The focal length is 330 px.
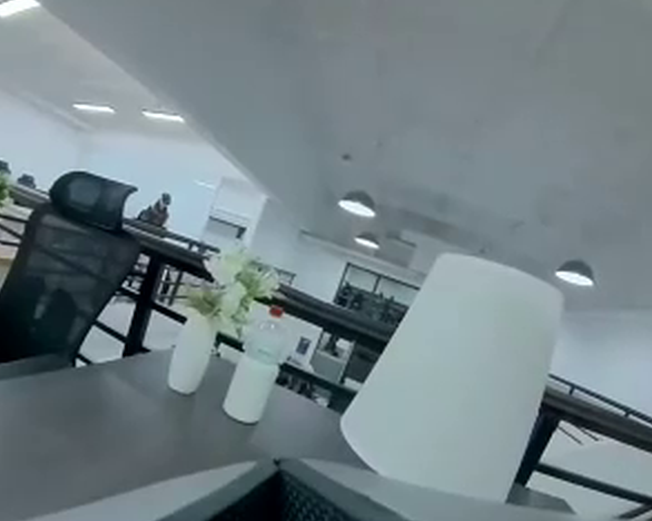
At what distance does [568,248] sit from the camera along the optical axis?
5610 millimetres

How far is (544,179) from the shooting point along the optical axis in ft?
14.163

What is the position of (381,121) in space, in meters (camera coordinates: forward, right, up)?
(4.506, 0.784, 1.911)

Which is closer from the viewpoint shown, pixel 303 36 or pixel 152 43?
pixel 152 43

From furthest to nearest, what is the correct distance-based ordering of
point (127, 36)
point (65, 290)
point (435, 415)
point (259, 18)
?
point (259, 18)
point (127, 36)
point (65, 290)
point (435, 415)

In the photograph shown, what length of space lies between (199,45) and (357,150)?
313.9 cm

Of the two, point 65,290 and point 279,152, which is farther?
point 279,152

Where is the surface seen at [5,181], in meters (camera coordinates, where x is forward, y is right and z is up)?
(0.980, -1.254, 0.348)

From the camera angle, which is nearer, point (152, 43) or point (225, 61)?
point (152, 43)

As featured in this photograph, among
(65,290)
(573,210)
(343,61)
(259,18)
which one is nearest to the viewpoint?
(65,290)

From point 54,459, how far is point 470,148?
5.027m

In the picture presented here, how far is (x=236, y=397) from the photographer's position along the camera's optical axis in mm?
619

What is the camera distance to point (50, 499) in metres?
0.236

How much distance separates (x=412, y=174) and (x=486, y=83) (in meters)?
2.336

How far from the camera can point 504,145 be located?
4086 mm

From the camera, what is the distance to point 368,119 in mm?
4559

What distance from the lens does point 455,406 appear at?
224mm

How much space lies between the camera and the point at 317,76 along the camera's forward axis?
401.2 centimetres

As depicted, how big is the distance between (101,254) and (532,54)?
147.02 inches

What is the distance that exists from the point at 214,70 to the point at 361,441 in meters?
3.718

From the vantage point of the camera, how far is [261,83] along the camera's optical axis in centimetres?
380.3

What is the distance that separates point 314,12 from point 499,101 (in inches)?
85.58

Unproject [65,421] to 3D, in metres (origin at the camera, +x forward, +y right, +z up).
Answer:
(0.370, -0.377, -0.234)
